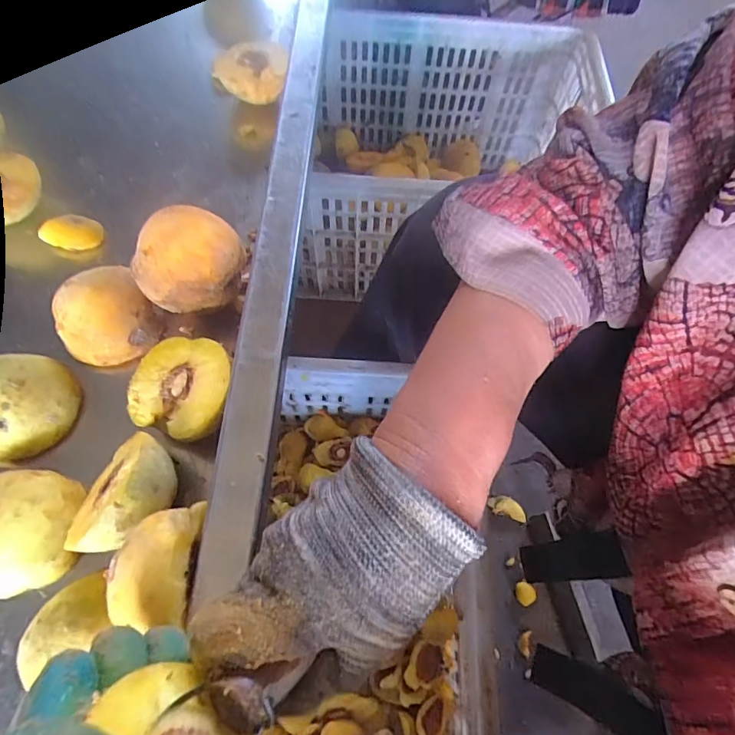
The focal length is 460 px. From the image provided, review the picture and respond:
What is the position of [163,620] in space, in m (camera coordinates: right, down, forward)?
(-0.085, 0.105, 0.191)

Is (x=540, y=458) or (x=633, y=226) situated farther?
(x=540, y=458)

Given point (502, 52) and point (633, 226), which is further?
point (502, 52)

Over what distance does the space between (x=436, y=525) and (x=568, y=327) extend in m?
0.122

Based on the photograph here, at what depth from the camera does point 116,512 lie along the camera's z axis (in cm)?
21.9

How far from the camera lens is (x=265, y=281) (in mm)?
280

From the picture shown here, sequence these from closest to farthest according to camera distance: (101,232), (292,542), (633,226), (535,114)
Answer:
(292,542) → (633,226) → (101,232) → (535,114)

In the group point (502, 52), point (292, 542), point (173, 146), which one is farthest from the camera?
point (502, 52)

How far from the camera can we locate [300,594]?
6.31 inches

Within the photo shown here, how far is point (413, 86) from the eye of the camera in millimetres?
810

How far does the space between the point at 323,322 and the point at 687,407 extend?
23.37 inches

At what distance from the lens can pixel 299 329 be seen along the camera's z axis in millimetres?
744

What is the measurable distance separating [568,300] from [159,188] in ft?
1.072

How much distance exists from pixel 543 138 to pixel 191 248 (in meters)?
0.780

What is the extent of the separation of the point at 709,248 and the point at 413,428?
0.139m

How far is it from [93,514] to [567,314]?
0.253 m

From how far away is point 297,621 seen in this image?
15.7 centimetres

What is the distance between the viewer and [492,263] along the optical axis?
223mm

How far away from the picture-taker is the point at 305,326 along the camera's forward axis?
29.55 inches

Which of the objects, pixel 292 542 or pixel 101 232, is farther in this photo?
pixel 101 232

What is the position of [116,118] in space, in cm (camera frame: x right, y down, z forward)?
(-21.9, -21.7, 40.1)

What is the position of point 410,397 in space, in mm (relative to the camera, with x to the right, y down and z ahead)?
(20, 14, 211)

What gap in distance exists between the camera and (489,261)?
0.224 metres
